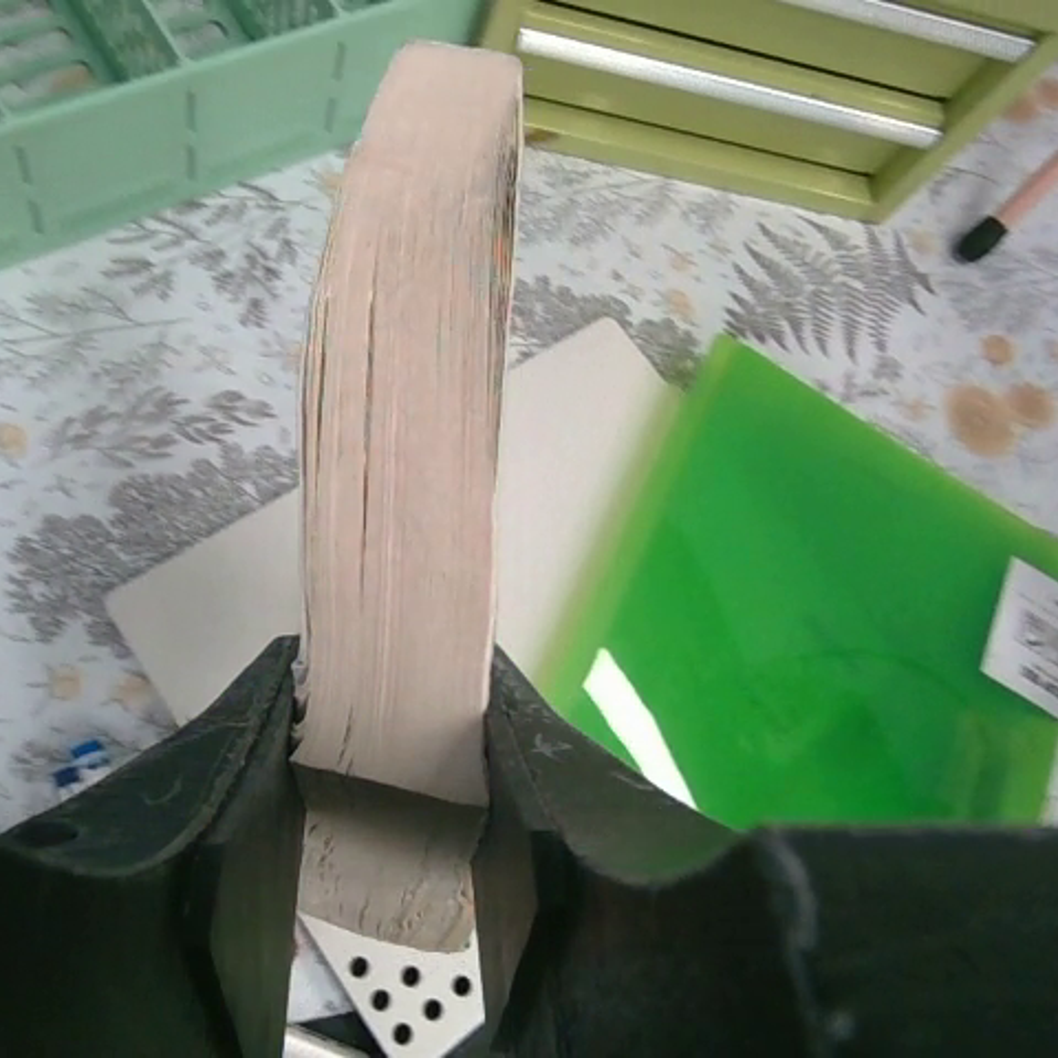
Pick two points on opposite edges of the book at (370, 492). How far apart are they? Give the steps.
Real size ≈ 2.5 cm
Edges: (302, 489), (491, 499)
Size in pixels = √((491 − 302)² + (499 − 489)²) = 189 px
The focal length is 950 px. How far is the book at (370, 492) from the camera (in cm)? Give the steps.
Depth = focal length × real size ÷ size in pixels = 950 × 2.5 ÷ 189 = 12.6 cm
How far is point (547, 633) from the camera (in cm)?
45.6
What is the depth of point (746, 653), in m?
0.452
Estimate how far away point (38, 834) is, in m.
0.073
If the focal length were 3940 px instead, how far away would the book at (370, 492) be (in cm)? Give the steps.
Depth = focal length × real size ÷ size in pixels = 3940 × 2.5 ÷ 189 = 52.1 cm
